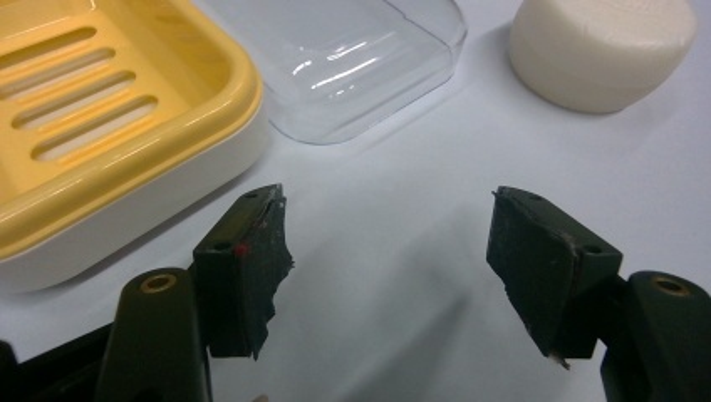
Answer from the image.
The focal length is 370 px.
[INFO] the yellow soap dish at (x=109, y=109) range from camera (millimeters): 131
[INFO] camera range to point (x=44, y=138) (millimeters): 124
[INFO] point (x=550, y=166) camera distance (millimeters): 145
